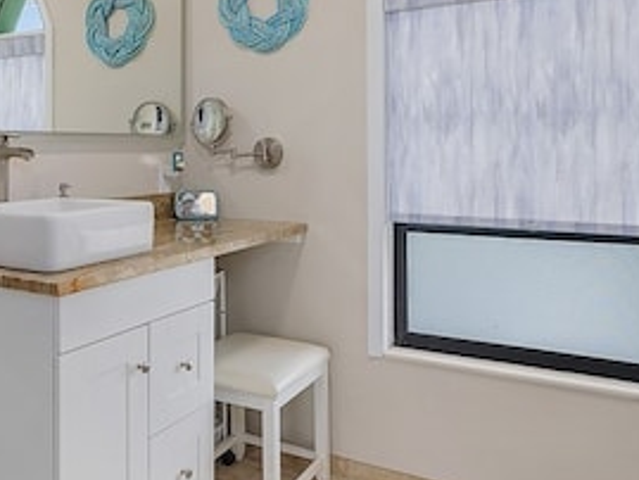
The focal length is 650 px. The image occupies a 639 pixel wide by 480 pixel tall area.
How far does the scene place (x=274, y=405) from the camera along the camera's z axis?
2.14 meters

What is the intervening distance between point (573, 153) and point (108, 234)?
148 centimetres

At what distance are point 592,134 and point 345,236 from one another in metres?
0.88

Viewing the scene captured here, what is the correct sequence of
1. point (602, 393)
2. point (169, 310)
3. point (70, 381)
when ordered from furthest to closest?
point (602, 393) → point (169, 310) → point (70, 381)

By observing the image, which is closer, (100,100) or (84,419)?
(84,419)

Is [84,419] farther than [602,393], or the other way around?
[602,393]

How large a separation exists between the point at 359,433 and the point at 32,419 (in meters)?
1.36

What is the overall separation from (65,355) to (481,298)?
1.52 metres

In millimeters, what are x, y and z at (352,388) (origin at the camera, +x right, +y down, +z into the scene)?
(98, 538, 2577)

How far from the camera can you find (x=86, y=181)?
226 centimetres

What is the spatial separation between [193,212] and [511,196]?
3.70 ft

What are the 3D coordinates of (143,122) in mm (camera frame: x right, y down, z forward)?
(-712, -472, 2502)

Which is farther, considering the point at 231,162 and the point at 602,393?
the point at 231,162

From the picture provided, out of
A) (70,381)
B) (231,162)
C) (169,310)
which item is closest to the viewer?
(70,381)

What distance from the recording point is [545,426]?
7.70ft

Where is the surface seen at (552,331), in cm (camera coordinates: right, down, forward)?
(75, 29, 241)

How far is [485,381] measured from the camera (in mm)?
2402

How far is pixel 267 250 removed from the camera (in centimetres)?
265

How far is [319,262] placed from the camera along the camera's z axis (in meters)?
2.56

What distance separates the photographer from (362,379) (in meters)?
2.56

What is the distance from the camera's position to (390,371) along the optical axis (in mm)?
2518

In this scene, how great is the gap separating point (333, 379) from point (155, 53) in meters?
1.45

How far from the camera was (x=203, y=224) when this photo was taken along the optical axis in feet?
8.06
